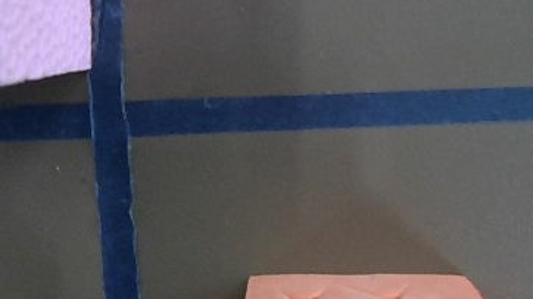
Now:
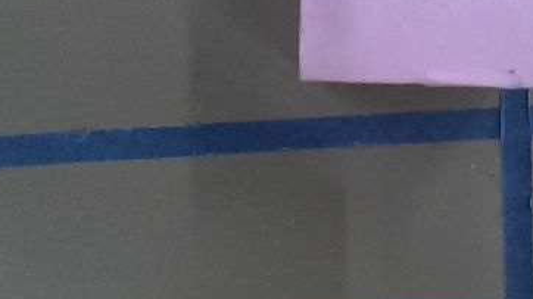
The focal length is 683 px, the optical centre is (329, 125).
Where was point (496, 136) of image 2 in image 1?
[86, 135]
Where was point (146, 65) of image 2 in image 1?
out of view
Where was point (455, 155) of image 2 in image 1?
[38, 156]
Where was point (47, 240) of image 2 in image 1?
out of view
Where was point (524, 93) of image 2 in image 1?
[117, 86]
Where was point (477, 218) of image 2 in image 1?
[69, 229]
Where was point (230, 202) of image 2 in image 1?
out of view
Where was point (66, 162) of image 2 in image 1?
out of view
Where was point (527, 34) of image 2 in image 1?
out of view
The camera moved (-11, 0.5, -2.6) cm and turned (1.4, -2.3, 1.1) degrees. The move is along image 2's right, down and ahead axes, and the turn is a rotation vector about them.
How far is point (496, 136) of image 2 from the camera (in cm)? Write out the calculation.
Same point in image 1: (86, 135)
Lens distortion: small
Corrected for the turn = (86, 135) rotated by (-1.4, 2.3, -1.1) degrees = (117, 156)
Disparity in x = 117 - 496 = -379 px
Pixels from centre = 117 - 329 = -212 px
Depth = (focal length * move right - pixels from centre * move ahead) / disparity = (683 * (-11) - (-212) * (-2.6)) / (-379) = (-7513 - 551.2) / (-379) = -8064.2 / (-379) = 21.3 cm
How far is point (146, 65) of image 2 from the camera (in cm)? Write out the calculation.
Same point in image 1: out of view, so can't triangulate
Depth: about 20.6 cm
